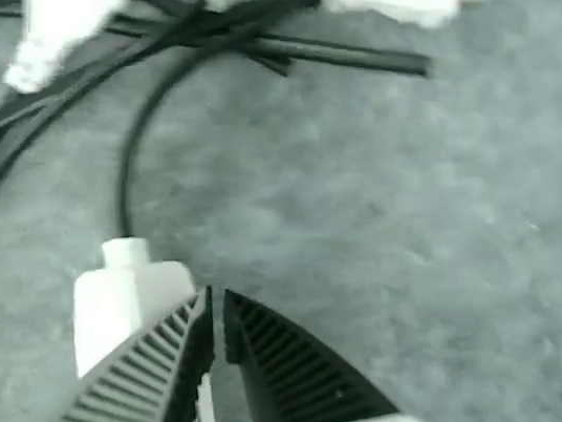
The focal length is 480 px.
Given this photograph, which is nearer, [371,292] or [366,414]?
[366,414]

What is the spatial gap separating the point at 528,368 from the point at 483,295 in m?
0.031

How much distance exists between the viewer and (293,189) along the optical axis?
0.144m

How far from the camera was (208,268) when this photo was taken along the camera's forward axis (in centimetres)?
14.6

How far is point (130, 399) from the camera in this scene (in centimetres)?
8.5

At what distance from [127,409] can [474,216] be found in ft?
0.371

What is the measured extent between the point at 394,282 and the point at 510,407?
60 mm

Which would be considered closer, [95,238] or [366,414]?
[366,414]

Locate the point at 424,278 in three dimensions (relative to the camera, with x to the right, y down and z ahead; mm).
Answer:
(44, 21, 151)

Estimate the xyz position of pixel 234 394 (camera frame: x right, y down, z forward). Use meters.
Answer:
(-0.015, 0.057, 0.148)

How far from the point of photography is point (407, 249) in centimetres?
14.9

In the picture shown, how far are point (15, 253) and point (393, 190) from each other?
0.116 metres

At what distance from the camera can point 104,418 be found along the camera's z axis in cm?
8.1

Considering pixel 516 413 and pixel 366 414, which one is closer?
pixel 366 414

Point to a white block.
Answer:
[122,296]

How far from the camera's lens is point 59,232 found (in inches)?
5.58

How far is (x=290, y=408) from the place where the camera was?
0.087 metres

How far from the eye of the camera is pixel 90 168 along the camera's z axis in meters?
0.140
